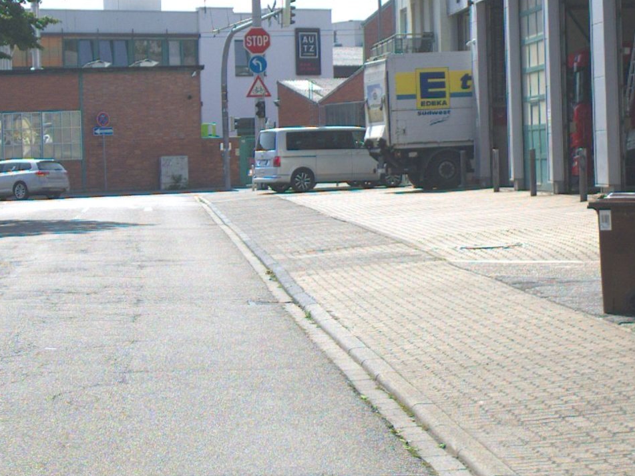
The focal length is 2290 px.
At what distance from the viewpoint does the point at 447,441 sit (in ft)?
39.9

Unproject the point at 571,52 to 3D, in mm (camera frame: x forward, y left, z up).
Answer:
(48521, -5348, 3892)

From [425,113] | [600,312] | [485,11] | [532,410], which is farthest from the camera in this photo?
[485,11]

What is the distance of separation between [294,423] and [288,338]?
549cm

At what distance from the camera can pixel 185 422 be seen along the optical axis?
42.5 feet

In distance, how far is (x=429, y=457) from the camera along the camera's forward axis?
1145 centimetres

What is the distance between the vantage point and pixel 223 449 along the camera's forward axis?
1168 centimetres

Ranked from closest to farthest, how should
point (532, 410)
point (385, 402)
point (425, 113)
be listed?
point (532, 410) < point (385, 402) < point (425, 113)

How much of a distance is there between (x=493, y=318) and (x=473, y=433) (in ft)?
20.8

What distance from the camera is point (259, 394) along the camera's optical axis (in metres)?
14.4

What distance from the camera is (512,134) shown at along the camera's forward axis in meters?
59.4

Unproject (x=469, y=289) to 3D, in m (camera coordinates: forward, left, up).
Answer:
(21.53, -1.42, -0.47)

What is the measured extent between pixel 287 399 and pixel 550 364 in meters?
1.92

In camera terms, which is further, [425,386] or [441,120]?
[441,120]

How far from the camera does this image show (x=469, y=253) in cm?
2714

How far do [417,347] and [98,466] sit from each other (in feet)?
19.6

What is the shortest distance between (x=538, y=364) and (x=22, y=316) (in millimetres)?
7218

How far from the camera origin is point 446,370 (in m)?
15.2

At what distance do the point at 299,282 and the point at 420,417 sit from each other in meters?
12.2

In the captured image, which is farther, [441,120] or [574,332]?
[441,120]

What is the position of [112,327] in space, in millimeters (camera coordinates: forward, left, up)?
(19372, 1737, -754)

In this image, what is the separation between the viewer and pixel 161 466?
1110 cm

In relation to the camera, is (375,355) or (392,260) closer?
(375,355)
